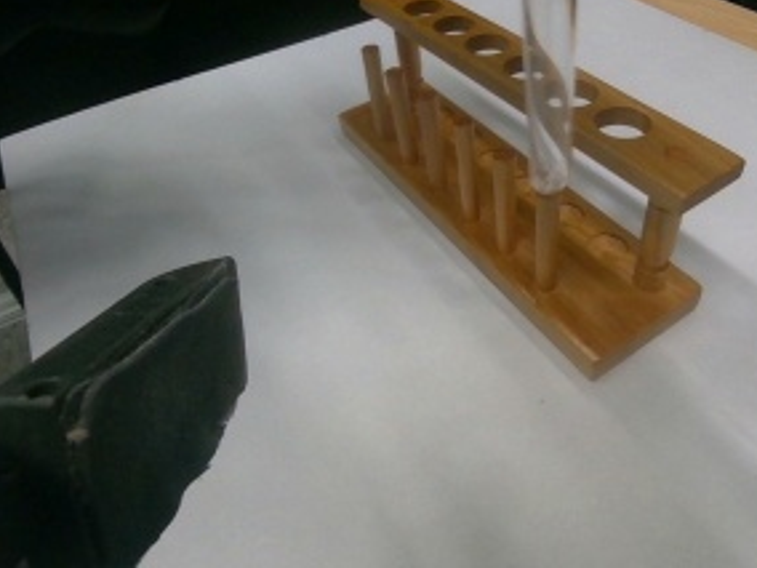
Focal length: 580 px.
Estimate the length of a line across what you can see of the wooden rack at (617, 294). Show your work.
Physical size ≈ 20.6 cm
Edges: (366, 104), (696, 283)
Size in pixels = √((696 - 366)² + (283 - 104)²) = 375 px
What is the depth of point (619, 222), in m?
0.315
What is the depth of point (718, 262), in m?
0.292
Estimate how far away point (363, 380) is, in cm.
25.5
